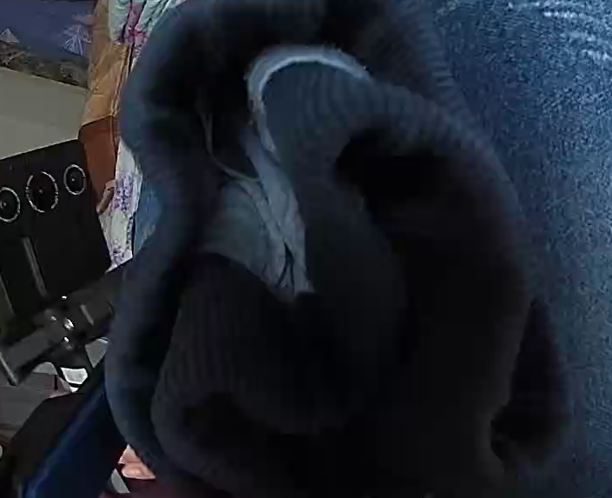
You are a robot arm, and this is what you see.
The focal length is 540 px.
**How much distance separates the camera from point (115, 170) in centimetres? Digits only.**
95.3

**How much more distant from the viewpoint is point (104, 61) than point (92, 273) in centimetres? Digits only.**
69.5

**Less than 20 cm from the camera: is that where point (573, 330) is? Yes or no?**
yes

